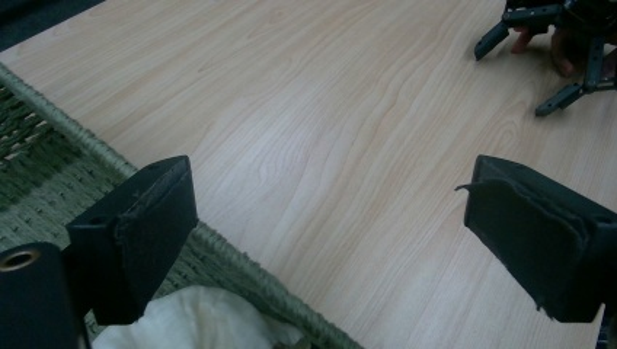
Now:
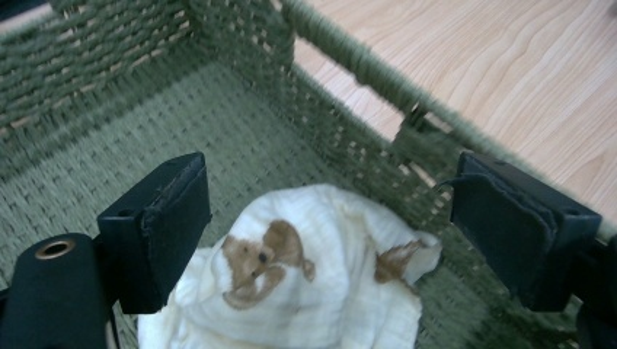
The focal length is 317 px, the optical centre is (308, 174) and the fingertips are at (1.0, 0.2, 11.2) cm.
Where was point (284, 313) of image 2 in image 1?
out of view
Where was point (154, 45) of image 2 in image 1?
[8, 150]
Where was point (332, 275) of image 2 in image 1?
out of view
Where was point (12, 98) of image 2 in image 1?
out of view
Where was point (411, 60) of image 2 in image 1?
[288, 125]
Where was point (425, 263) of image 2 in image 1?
out of view
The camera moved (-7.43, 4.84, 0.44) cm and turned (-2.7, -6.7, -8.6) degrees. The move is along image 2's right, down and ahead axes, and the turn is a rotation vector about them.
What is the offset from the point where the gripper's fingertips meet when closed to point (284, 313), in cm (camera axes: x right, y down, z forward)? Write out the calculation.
Match in image 1: out of view, so can't triangulate
Depth ~ 17.1 cm
Right of the camera = (x - centre x) * depth / focal length = (284 - 308) * 17.1 / 317 = -1.3 cm
Down from the camera = (y - centre y) * depth / focal length = (313 - 174) * 17.1 / 317 = 7.5 cm
Offset = (right, down, depth) - fingertips = (-1.3, 7.5, 17.1) - (1.0, 0.2, 11.2) = (-2.3, 7.3, 5.9) cm
Would the fingertips close on that exact spot? no
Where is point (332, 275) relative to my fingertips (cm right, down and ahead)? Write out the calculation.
Match in image 1: out of view, so can't triangulate
Depth ~ 17.9 cm
Right of the camera = (x - centre x) * depth / focal length = (332 - 308) * 17.9 / 317 = 1.4 cm
Down from the camera = (y - centre y) * depth / focal length = (275 - 174) * 17.9 / 317 = 5.7 cm
Offset = (right, down, depth) - fingertips = (1.4, 5.7, 17.9) - (1.0, 0.2, 11.2) = (0.4, 5.5, 6.7) cm
Would the fingertips close on that exact spot? no
